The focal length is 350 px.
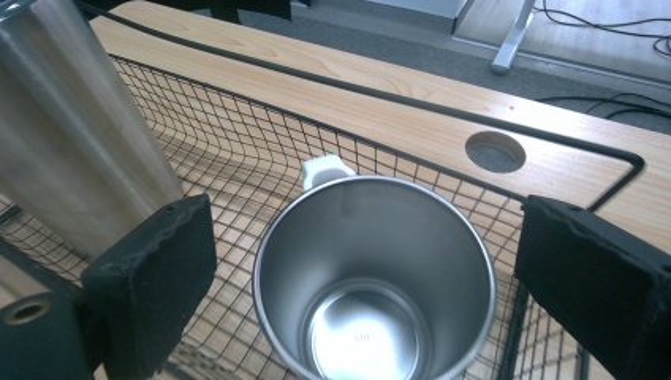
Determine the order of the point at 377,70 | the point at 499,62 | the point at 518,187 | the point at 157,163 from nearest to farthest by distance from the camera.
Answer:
the point at 157,163
the point at 518,187
the point at 377,70
the point at 499,62

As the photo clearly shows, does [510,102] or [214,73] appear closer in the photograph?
[510,102]

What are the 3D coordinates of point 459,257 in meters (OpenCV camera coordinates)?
(0.053, 0.029, 0.147)

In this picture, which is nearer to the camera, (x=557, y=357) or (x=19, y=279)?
(x=557, y=357)

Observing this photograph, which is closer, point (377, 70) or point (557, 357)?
point (557, 357)

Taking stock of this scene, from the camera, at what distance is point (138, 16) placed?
0.48 metres

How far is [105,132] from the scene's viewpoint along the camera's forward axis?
18.9 centimetres

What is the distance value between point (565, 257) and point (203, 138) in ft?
1.00

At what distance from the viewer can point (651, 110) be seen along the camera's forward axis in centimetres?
127.5

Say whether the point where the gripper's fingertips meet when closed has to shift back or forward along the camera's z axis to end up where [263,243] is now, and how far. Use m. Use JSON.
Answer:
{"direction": "forward", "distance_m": 0.019}

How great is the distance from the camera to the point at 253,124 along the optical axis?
1.084 feet

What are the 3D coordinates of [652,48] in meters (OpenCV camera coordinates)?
(1.391, -0.618, 1.500)

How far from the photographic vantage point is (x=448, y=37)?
160.3 centimetres

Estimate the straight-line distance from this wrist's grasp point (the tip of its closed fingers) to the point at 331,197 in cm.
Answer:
4.6

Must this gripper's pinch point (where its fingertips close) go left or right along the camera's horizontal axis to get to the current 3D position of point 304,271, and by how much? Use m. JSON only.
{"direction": "left", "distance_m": 0.024}

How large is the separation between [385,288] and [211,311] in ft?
0.37

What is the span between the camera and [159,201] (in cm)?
24.1

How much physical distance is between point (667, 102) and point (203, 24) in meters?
1.65

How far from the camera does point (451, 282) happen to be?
0.16 metres

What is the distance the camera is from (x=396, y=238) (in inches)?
6.88

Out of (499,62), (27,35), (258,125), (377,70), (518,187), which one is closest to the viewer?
(27,35)

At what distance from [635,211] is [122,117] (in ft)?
1.17

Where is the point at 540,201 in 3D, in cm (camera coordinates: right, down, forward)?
(5.1, 0.3, 8.5)

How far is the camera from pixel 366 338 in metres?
0.20

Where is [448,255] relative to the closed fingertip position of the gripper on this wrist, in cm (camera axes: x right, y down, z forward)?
(4.2, 2.3, 4.2)

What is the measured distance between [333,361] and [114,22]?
1.726ft

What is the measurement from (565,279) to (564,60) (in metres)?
1.78
